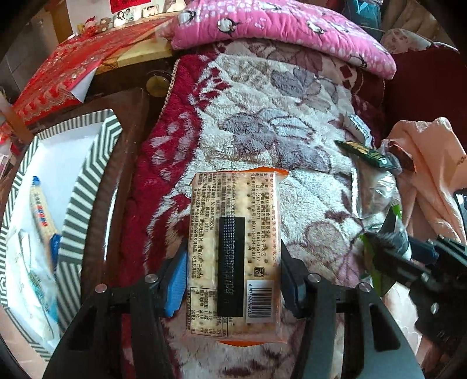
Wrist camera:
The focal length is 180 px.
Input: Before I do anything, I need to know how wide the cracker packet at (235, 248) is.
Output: 53 mm
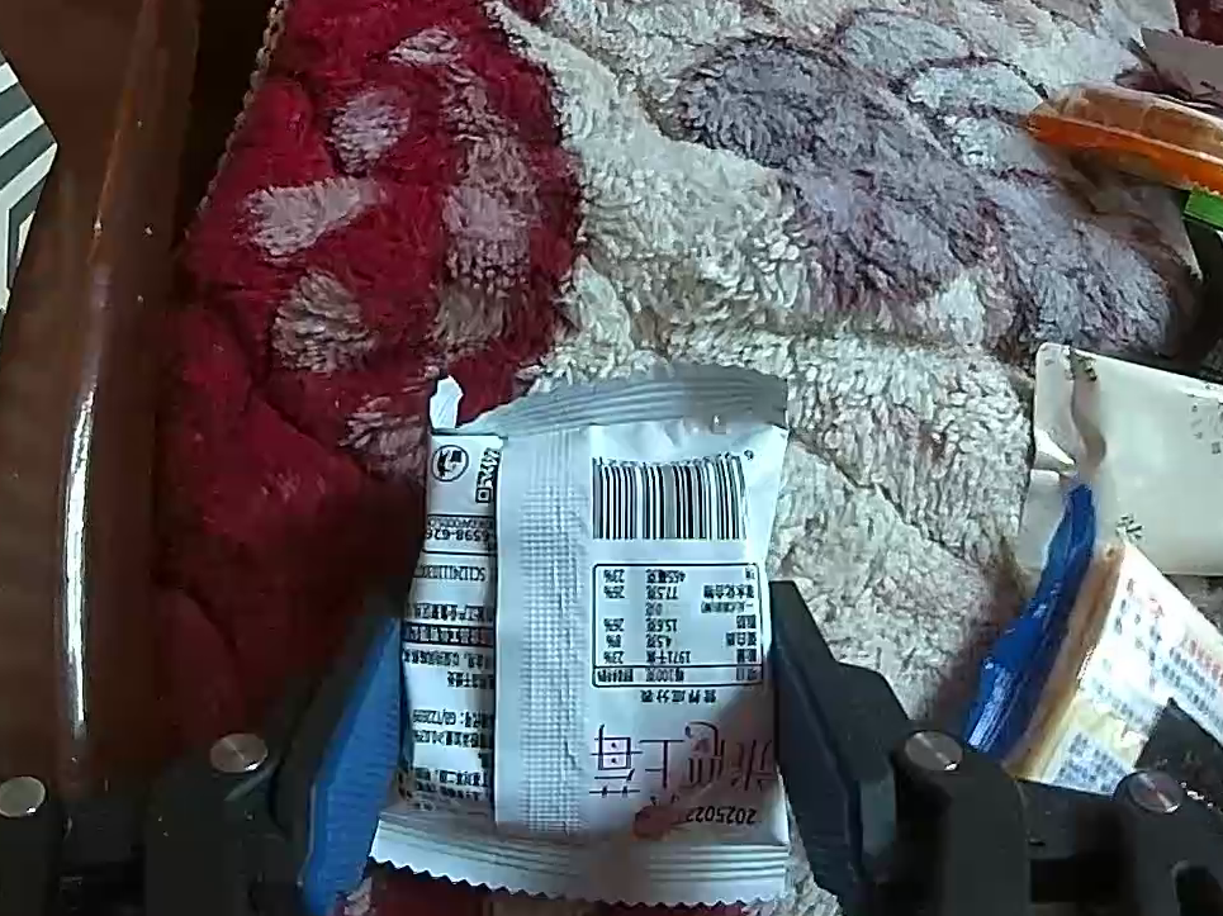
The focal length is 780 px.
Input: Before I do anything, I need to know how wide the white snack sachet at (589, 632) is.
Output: 51 mm
